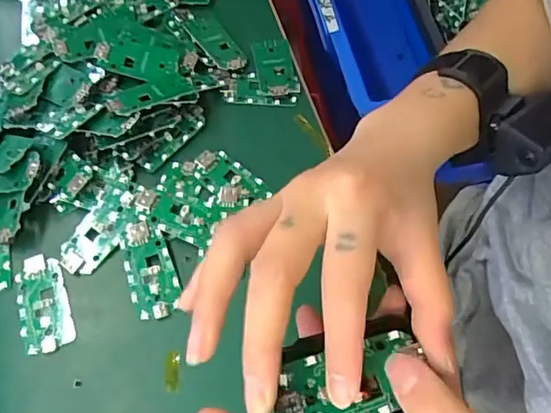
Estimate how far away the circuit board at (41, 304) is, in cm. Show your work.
Edges: (30, 256), (53, 352)
True size ≈ 6.5 cm
Apparent size = √((53 - 30)² + (352 - 256)²) = 99 px
Focal length ≈ 500 px
Depth = focal length · true size / apparent size = 500 · 6.5 / 99 = 32.8 cm
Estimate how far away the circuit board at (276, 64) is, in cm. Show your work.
Edges: (269, 39), (281, 96)
True size ≈ 4.8 cm
Apparent size = √((281 - 269)² + (96 - 39)²) = 58 px
Depth = focal length · true size / apparent size = 500 · 4.8 / 58 = 41.4 cm
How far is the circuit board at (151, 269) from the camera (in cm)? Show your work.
Edges: (139, 220), (162, 319)
True size ≈ 6.8 cm
Apparent size = √((162 - 139)² + (319 - 220)²) = 102 px
Depth = focal length · true size / apparent size = 500 · 6.8 / 102 = 33.3 cm
